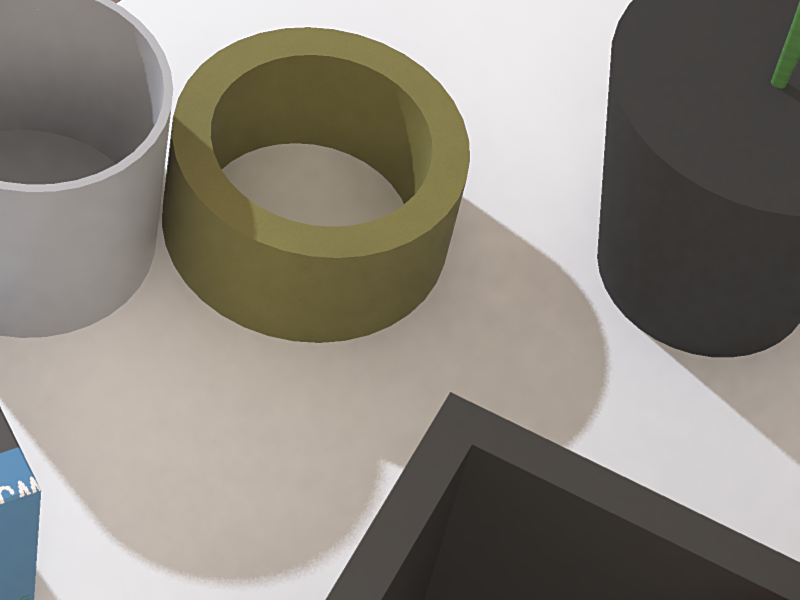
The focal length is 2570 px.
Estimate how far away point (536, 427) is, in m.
0.874
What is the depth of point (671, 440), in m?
0.879
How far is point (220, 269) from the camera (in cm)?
86.5
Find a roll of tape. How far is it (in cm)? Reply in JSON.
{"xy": [335, 112], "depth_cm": 91.9}
